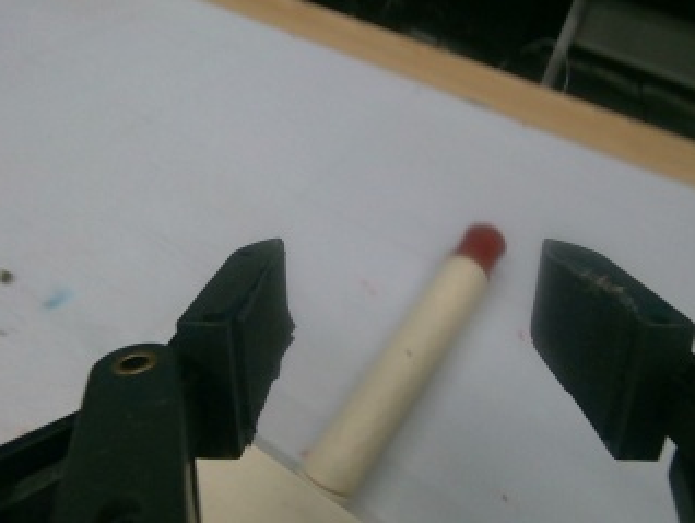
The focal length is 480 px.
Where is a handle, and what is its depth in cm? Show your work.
Location: (403, 359)
Opposite edges: (387, 344), (431, 373)
Apparent span = √((431 - 387)² + (373 - 344)²) = 53 px
Physical span ≈ 2.2 cm
Depth = focal length · physical span / apparent span = 480 · 2.2 / 53 = 19.9 cm
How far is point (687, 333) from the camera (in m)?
0.069
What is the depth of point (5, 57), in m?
0.331
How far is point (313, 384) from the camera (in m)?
0.194
